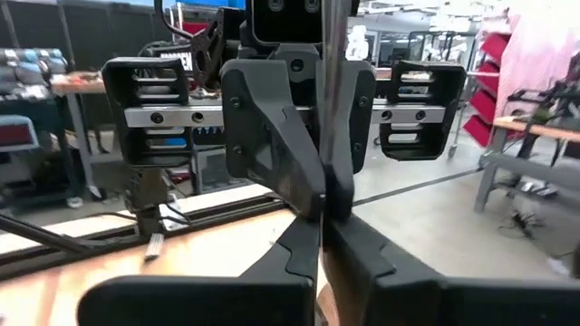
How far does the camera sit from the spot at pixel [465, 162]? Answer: 3.72 m
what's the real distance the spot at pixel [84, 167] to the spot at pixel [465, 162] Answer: 4.14 m
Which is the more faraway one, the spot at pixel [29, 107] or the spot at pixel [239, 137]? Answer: The spot at pixel [29, 107]
